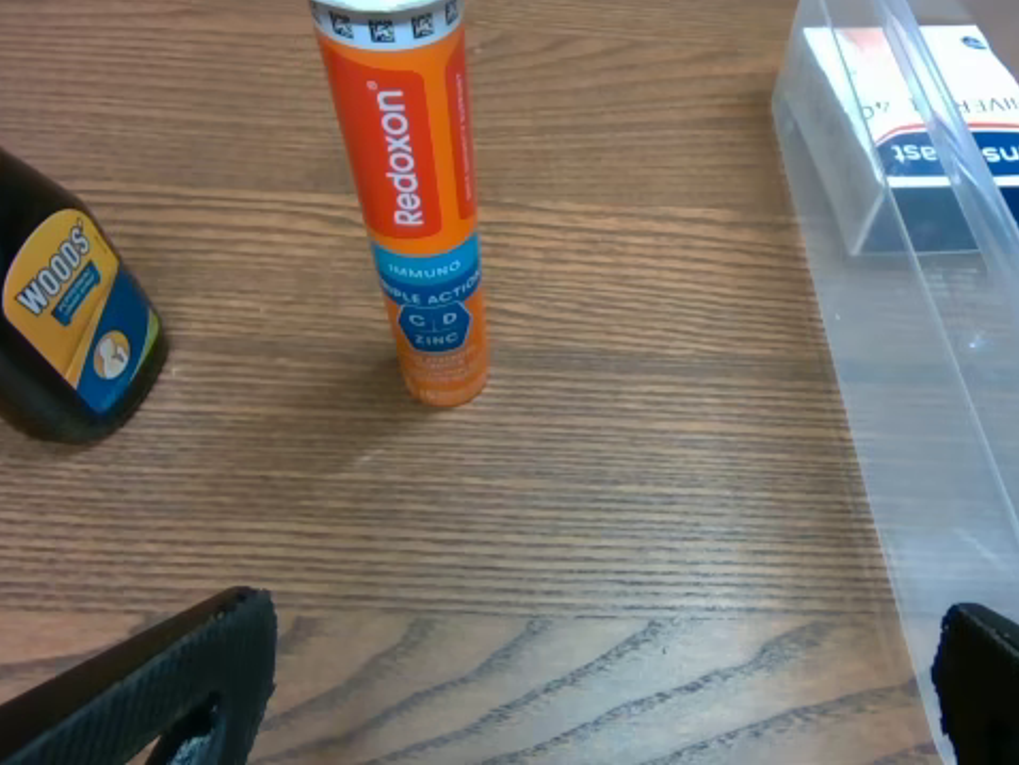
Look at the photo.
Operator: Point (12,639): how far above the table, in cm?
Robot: 0.0
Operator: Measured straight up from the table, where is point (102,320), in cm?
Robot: 3.3
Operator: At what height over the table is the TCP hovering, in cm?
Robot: 9.4
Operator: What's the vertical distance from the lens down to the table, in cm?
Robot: 19.2
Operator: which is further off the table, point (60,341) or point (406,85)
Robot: point (406,85)
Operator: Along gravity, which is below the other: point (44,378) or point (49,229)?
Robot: point (44,378)
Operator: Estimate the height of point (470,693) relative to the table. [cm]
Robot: 0.0
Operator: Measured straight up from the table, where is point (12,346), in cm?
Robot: 4.6
